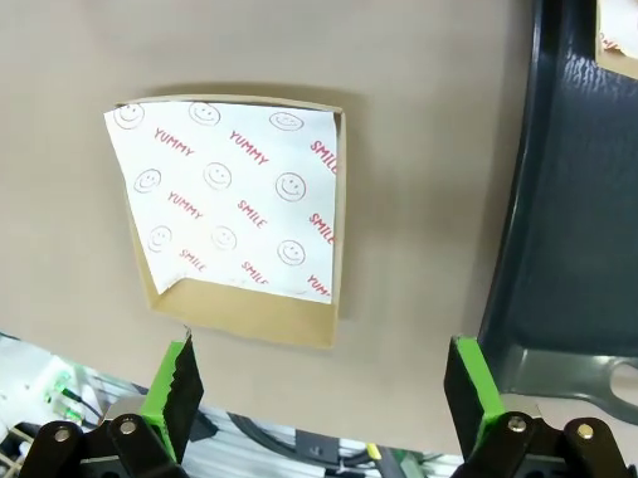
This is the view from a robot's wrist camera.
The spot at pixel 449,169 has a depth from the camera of 23 cm.
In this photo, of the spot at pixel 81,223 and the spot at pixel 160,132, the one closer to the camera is the spot at pixel 160,132.
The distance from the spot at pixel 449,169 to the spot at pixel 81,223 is 27 cm.
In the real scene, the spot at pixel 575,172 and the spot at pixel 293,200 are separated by 16 cm, point to point.
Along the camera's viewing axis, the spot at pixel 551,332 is 25 cm out.
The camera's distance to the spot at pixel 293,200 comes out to 26 cm.
